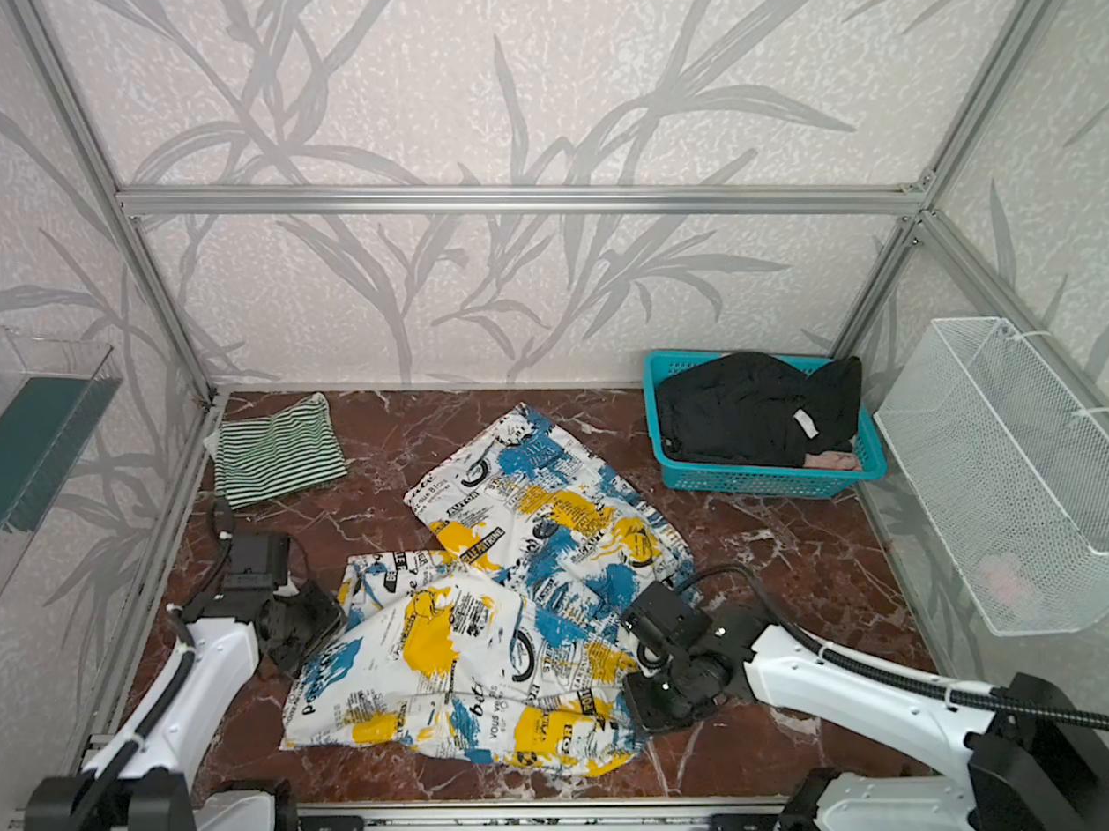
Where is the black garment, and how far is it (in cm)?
(722, 408), 107.9 cm
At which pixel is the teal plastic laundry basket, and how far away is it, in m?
(818, 477), 1.027 m
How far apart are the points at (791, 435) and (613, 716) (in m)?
0.527
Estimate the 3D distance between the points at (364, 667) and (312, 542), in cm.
24.7
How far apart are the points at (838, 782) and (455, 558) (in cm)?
54.2
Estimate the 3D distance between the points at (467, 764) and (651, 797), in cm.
22.9
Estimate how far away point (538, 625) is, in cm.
93.0
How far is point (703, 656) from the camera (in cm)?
61.6
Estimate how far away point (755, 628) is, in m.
0.602
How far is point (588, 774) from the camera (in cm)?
79.7
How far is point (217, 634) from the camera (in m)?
0.574
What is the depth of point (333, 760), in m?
0.821
